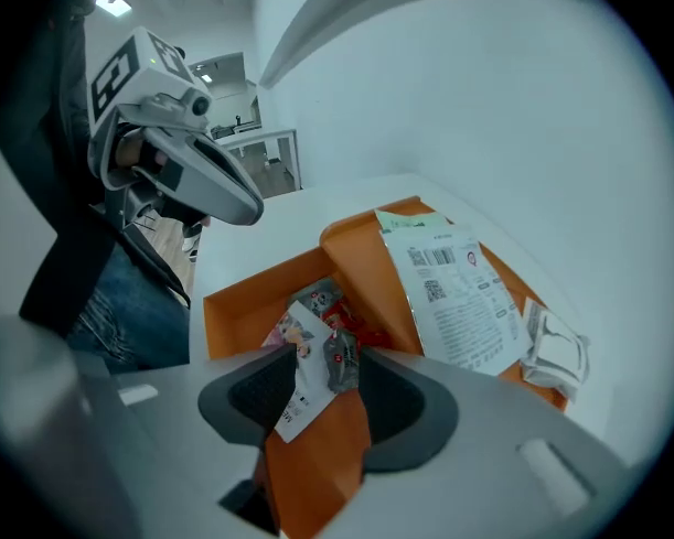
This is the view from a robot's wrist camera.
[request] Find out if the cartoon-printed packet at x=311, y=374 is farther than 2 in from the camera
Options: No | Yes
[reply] Yes
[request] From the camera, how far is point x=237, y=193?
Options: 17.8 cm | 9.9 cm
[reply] 9.9 cm
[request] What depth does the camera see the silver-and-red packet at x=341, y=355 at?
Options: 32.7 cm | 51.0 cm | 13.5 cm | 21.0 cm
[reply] 13.5 cm
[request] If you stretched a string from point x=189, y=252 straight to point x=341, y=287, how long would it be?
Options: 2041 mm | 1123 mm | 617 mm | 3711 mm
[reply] 2041 mm
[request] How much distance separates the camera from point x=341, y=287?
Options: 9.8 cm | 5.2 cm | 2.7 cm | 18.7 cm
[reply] 18.7 cm
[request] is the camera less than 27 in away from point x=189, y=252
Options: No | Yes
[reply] No
